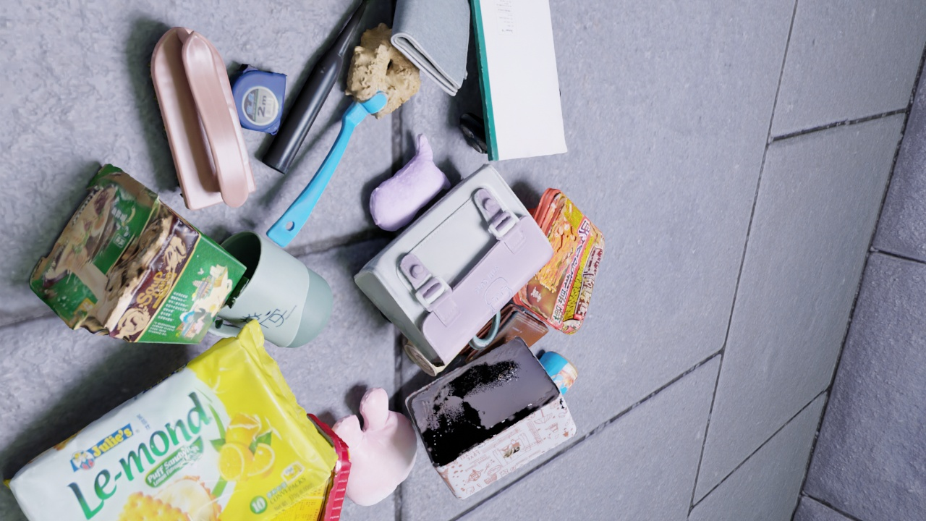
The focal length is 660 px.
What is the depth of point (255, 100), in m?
0.586
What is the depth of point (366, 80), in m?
0.635
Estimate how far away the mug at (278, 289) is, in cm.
64.0
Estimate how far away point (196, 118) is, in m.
0.518
